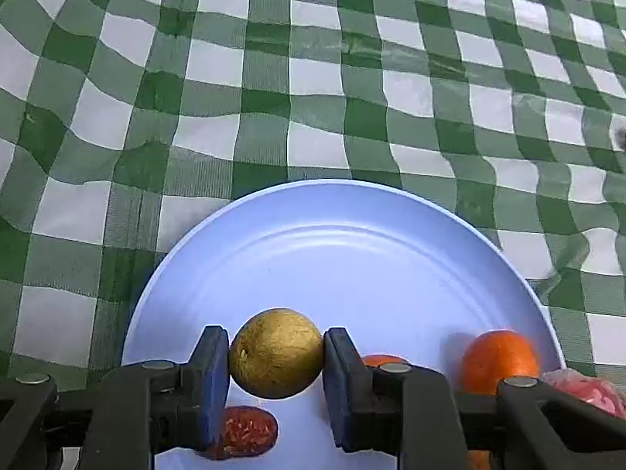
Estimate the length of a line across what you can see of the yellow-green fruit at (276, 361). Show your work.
True span ≈ 2.3 cm
Edges: (276, 309), (276, 398)
Span in the image = 398 - 309 = 89 px
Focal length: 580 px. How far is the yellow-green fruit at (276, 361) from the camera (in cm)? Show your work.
Depth = focal length · true span / span in the image = 580 · 2.3 / 89 = 15.0 cm
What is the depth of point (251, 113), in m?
0.319
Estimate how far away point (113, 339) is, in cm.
23.1
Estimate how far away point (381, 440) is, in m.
0.096
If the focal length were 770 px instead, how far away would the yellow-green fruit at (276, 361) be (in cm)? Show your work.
Depth = focal length · true span / span in the image = 770 · 2.3 / 89 = 19.9 cm
